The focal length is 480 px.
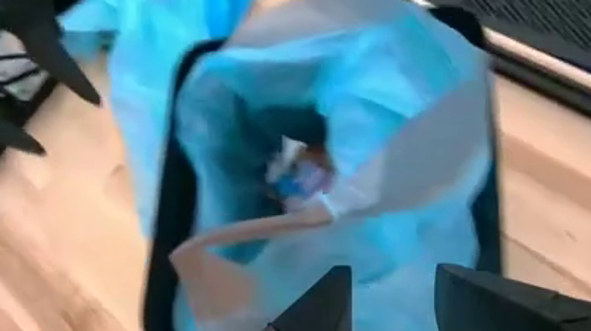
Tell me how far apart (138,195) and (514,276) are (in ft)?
1.31

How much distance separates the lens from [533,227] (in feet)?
1.37

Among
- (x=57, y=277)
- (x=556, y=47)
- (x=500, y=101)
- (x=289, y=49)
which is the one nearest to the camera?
(x=289, y=49)

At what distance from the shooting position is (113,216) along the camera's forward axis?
1.930 feet

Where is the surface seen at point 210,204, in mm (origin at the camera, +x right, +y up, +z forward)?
(-52, -25, 301)

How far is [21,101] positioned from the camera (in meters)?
0.68

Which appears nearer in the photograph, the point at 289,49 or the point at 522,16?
the point at 289,49

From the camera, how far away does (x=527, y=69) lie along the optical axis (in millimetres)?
464

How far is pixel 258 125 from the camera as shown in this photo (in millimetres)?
344

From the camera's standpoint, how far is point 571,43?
66.3cm

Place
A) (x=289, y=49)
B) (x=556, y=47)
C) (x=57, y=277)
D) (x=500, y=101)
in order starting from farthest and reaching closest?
1. (x=556, y=47)
2. (x=57, y=277)
3. (x=500, y=101)
4. (x=289, y=49)

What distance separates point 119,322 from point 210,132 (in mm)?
326

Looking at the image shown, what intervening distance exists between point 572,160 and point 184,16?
1.409 feet

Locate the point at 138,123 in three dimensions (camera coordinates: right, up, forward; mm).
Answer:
(-159, 41, 511)

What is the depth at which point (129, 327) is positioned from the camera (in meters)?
0.53

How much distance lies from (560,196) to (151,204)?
0.42 metres

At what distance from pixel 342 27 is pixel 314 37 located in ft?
0.06

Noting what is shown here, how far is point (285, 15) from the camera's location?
302 mm

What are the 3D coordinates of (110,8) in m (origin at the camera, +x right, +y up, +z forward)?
(-0.219, 0.187, 0.610)

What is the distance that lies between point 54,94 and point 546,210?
0.64 meters

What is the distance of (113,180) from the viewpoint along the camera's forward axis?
1.989ft

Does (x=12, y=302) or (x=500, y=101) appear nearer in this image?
(x=500, y=101)

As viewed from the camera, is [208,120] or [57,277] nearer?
[208,120]
